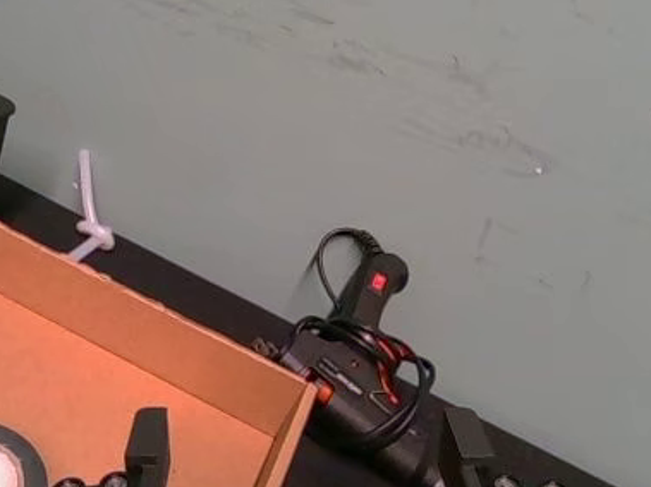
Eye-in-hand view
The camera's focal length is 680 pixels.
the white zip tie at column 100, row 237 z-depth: 42.3 centimeters
